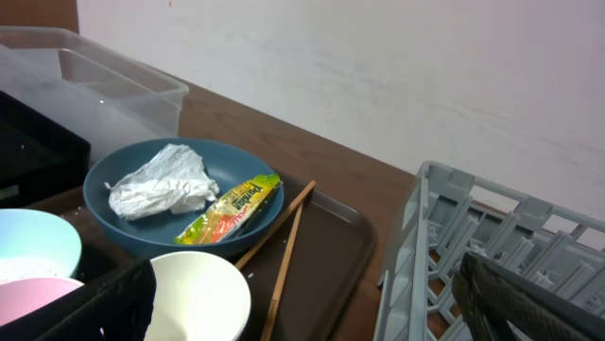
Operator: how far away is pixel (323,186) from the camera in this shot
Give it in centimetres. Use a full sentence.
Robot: Pixel (323,186) appears at a camera distance of 48.1 cm.
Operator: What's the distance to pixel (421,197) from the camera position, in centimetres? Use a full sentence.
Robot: The z-distance from the camera to pixel (421,197) is 31.9 cm.
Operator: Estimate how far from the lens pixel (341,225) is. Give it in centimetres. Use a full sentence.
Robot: Measured from the camera, pixel (341,225) is 40.2 cm away.
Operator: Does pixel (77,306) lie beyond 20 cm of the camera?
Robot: No.
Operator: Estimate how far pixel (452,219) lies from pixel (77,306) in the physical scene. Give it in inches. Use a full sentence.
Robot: Pixel (77,306) and pixel (452,219) sit about 16.4 in from each other.
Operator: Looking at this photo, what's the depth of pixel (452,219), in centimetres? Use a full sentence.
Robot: The camera is separated from pixel (452,219) by 39.9 cm.
